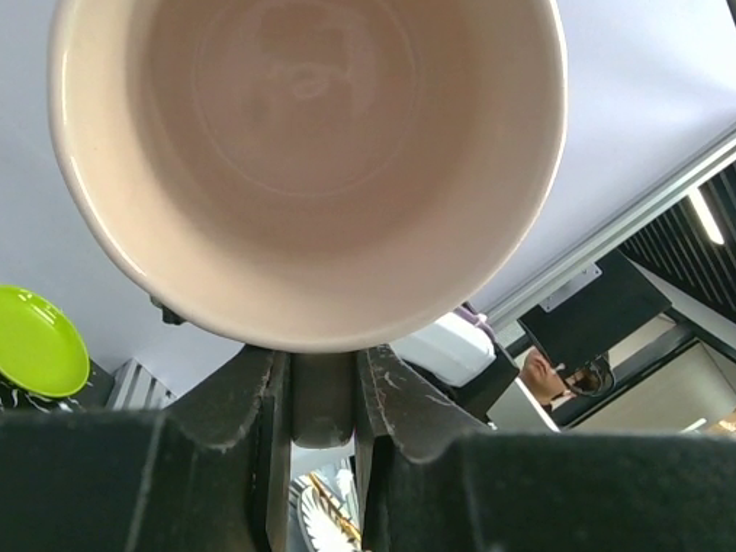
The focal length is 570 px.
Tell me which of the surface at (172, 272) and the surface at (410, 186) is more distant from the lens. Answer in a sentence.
Given the surface at (172, 272) and the surface at (410, 186), the farther one from the lens is the surface at (410, 186).
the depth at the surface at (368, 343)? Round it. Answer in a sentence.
The depth at the surface at (368, 343) is 11 centimetres.
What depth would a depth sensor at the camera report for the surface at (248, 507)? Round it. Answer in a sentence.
The depth at the surface at (248, 507) is 6 centimetres.
